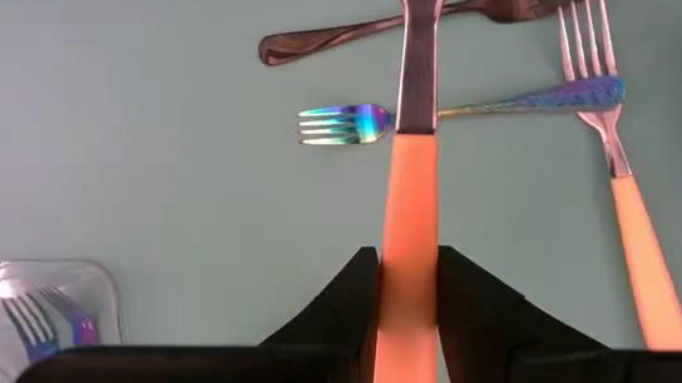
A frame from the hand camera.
> Of the dark fork near column 509, row 0 and the spot at pixel column 143, row 157, which sits deeper in the scene?
the spot at pixel column 143, row 157
> What's the depth of the spot at pixel column 479, row 308 in this frame?
6.9 cm
> Determine whether the orange-handled fork near column 409, row 163 or the blue-teal fork near column 569, row 95 is closer to the camera.
the orange-handled fork
> Could you estimate how far the spot at pixel column 646, row 175 is from the camera?
20.0 cm
> How far back from the lens is the spot at pixel column 349, row 197?
25.8 cm
> Depth check: is the spot at pixel column 85, row 205 in front of the spot at pixel column 642, row 154 from the camera's point of view? True or false?
false
